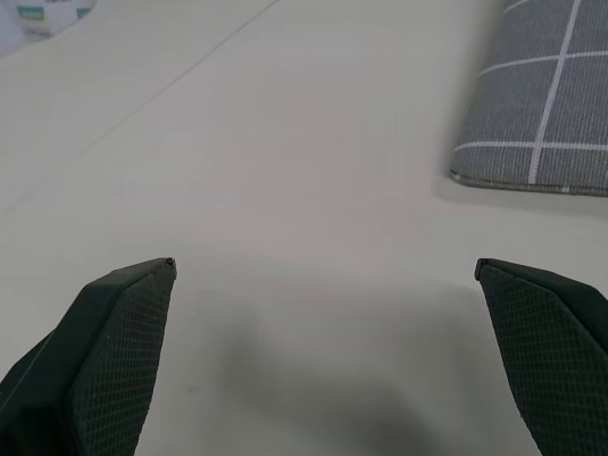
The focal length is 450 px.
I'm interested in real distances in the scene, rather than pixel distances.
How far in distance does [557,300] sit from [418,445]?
52mm

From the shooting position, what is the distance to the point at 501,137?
0.148 metres

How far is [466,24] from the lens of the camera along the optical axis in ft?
0.718

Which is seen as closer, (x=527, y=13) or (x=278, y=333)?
(x=278, y=333)

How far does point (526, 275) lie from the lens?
0.085 metres

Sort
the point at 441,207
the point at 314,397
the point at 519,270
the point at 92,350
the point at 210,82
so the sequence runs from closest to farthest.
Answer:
1. the point at 92,350
2. the point at 519,270
3. the point at 314,397
4. the point at 441,207
5. the point at 210,82

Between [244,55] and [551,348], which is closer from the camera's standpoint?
[551,348]

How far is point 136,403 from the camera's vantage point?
7.6cm

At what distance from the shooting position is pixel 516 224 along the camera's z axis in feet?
0.466

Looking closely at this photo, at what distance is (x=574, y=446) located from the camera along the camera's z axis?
69mm

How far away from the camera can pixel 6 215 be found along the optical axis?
0.243 m

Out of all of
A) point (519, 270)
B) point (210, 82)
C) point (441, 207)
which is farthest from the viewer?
point (210, 82)

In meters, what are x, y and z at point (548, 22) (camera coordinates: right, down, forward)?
(0.090, -0.076, 0.169)

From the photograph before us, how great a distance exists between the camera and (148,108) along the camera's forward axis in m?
0.278

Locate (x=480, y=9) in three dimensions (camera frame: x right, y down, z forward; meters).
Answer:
(0.086, -0.107, 0.223)

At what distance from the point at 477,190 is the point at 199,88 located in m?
0.186

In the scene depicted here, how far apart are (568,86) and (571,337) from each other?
0.109 metres

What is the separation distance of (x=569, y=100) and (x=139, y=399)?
14.9 cm

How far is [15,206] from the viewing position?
0.247 m

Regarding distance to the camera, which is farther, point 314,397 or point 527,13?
point 527,13

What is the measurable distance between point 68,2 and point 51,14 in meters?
0.022

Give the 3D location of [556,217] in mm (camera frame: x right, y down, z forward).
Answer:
(77, -3, 139)
